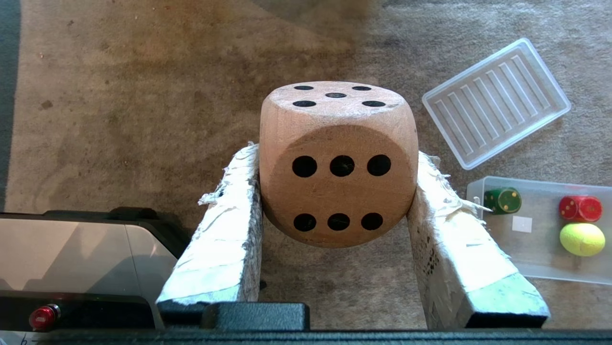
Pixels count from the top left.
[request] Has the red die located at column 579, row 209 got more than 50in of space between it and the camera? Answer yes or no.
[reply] No
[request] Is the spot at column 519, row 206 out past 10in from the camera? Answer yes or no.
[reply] Yes
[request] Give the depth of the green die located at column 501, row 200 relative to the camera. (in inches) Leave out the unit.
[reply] 23.6
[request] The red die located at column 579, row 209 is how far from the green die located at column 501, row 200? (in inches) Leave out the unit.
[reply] 6.4
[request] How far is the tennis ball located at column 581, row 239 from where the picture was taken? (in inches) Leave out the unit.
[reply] 23.6
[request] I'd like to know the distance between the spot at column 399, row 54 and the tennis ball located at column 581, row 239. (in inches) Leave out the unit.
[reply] 20.5
